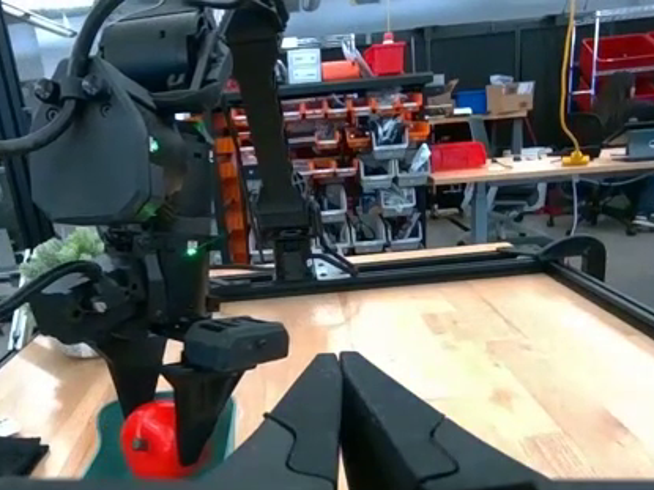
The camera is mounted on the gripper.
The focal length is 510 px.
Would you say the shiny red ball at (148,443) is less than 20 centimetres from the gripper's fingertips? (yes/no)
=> No
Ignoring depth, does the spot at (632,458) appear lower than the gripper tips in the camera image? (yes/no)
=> Yes
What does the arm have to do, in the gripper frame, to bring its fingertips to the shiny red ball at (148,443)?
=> 10.0 centimetres to the left, 15.6 centimetres down, 17.7 centimetres forward
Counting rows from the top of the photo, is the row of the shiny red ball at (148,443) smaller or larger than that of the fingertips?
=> Larger
